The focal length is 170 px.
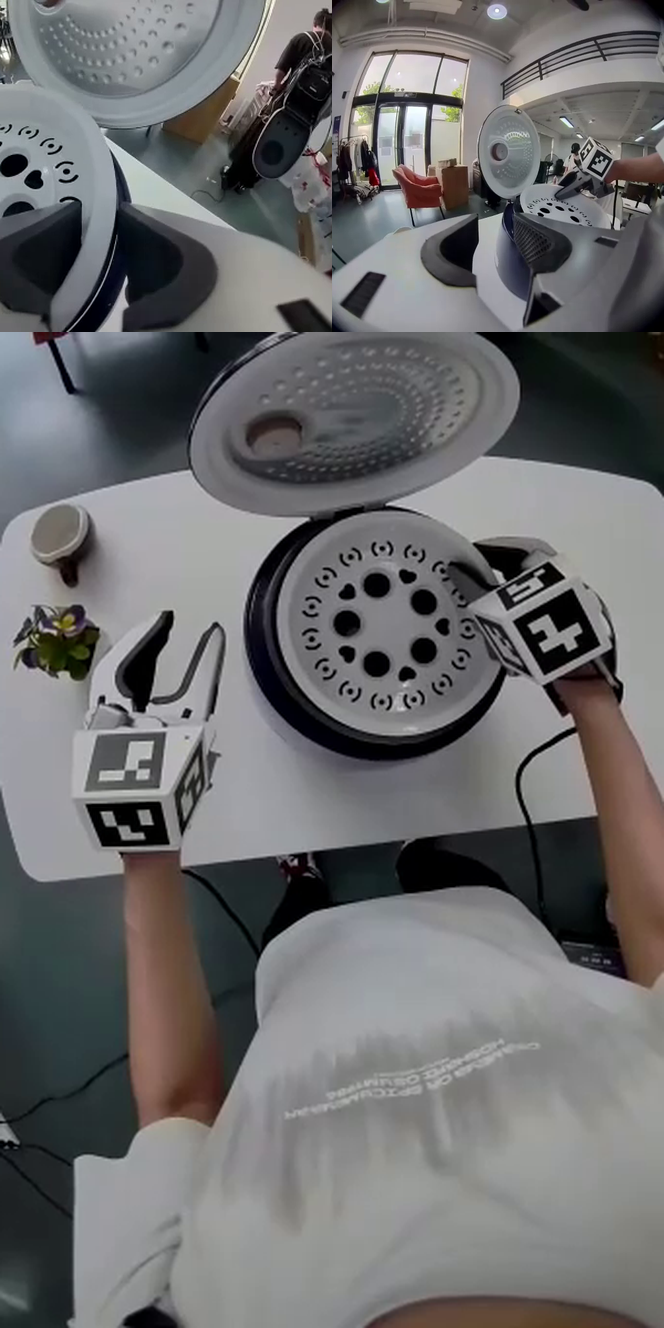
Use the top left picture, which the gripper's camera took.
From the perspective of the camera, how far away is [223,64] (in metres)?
0.106

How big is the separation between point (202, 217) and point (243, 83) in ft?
8.139

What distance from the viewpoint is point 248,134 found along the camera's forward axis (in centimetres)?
182.4

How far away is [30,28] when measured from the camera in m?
0.102

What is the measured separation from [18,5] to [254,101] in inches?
91.55

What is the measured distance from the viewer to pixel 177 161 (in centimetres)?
171.5

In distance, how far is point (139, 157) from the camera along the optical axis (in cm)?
155.2

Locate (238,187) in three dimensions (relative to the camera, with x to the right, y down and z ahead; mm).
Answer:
(701, 220, 1727)

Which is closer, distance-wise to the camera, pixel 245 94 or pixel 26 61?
pixel 26 61

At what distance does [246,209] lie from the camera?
167.7cm

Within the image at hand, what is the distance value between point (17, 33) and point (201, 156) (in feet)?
6.189

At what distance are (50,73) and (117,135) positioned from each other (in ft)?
4.959

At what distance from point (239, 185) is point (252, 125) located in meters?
0.610

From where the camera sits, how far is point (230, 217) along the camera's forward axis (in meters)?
1.550

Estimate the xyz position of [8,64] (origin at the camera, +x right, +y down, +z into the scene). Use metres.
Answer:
(-2.614, -1.669, 1.635)

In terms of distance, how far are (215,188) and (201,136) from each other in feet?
1.986

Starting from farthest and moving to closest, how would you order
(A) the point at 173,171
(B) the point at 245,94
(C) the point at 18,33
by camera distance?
(B) the point at 245,94 → (A) the point at 173,171 → (C) the point at 18,33

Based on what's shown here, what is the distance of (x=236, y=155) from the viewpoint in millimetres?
2010

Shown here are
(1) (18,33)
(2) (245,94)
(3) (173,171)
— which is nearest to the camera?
(1) (18,33)

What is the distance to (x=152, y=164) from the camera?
1565 millimetres

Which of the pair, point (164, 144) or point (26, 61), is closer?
point (26, 61)

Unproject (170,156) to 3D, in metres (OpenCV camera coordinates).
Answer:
(0.050, -0.091, 1.716)
